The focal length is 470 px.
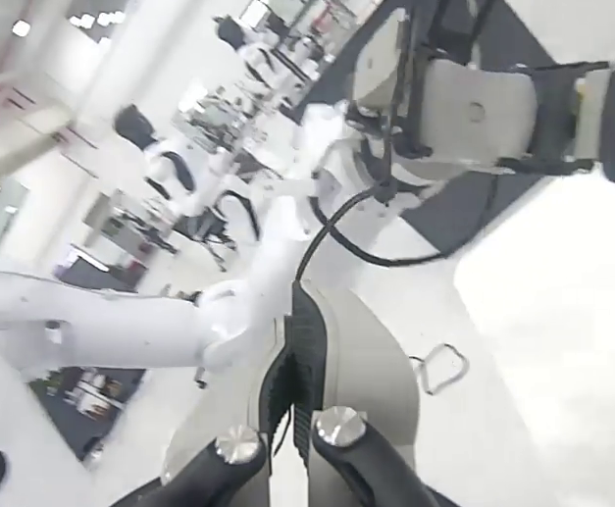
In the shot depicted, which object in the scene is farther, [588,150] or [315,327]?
[588,150]

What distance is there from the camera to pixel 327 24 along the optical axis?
14.678ft

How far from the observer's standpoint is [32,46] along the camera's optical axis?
18.411 ft

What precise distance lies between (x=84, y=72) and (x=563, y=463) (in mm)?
6860

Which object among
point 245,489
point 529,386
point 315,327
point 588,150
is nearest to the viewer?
point 245,489

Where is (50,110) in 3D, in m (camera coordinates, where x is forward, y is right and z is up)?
(6.150, -3.266, 1.888)

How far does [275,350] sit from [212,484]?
0.040 m

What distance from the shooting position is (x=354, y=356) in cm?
9.8

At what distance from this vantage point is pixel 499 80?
0.229m

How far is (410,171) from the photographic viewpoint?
277 millimetres

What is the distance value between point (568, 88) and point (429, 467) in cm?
136.0

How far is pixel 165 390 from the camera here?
398.6cm

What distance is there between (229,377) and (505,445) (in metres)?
1.343

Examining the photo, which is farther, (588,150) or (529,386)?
(529,386)

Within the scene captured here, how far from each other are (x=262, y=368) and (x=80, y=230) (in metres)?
6.270

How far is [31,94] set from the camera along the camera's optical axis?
6.105 metres

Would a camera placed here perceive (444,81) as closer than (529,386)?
Yes

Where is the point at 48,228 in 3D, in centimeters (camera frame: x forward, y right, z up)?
(588.5, -321.9, 35.5)

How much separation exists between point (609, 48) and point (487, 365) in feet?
4.968

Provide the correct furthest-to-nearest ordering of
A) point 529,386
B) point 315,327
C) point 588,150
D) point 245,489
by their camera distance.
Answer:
point 529,386 > point 588,150 > point 315,327 > point 245,489

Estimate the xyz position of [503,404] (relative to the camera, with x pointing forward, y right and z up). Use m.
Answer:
(1.328, 0.579, -0.428)

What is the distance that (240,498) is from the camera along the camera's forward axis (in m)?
0.074

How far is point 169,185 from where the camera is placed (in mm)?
2554
